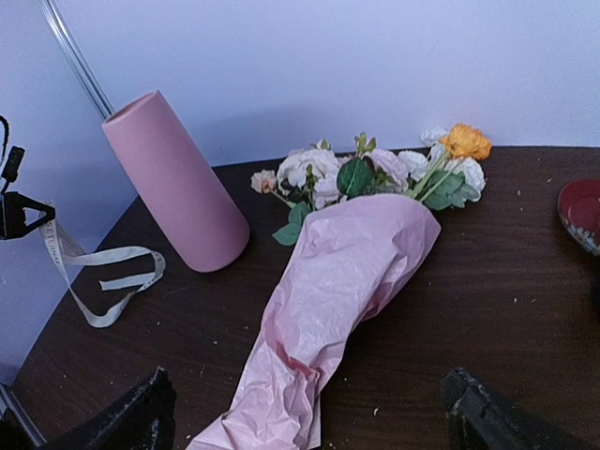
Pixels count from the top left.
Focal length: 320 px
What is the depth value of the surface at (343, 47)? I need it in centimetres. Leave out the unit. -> 47.5
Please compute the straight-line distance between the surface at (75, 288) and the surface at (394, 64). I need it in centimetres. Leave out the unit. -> 79.8
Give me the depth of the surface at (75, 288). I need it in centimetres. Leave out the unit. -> 58.6
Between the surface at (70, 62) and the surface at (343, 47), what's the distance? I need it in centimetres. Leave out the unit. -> 70.8
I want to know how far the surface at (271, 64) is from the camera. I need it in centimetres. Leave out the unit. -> 53.6
